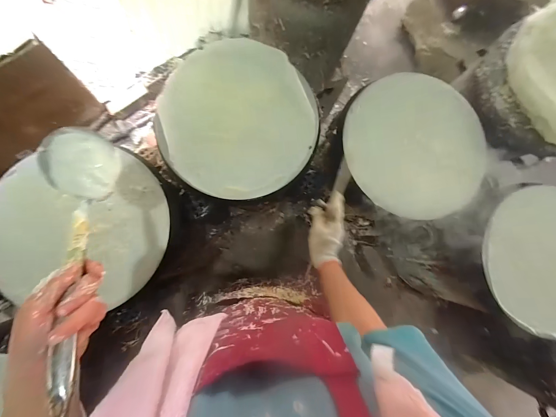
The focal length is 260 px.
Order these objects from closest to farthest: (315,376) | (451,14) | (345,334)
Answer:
(315,376)
(345,334)
(451,14)

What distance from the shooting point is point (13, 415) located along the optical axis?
26.1 centimetres

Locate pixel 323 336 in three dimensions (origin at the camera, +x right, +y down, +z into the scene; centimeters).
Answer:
(5.4, 15.2, 30.3)

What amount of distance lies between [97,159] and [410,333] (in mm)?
534

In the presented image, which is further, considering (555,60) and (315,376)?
(555,60)

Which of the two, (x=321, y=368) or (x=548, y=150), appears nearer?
(x=321, y=368)

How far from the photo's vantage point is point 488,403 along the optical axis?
170.4 centimetres

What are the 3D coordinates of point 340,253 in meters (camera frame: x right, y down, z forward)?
(0.347, 0.250, 1.409)

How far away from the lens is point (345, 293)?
0.487 meters

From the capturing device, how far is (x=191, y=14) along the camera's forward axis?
127.4 cm

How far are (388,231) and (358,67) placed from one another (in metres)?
1.125

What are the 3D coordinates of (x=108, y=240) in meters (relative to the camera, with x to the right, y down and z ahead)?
(-0.400, 0.075, 0.601)

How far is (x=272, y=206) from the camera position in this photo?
4.595ft

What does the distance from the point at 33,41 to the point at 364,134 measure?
117.9 cm

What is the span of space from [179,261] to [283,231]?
0.633 meters

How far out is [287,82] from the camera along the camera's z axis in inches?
24.53

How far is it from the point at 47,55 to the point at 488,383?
3.103 m

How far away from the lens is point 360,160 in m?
0.634

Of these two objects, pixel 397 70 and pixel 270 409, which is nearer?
pixel 270 409

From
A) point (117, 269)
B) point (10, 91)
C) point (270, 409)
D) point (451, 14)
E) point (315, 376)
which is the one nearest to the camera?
point (270, 409)

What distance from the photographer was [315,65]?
0.874 metres

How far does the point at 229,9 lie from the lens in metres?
1.291

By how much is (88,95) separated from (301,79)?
130.6 cm
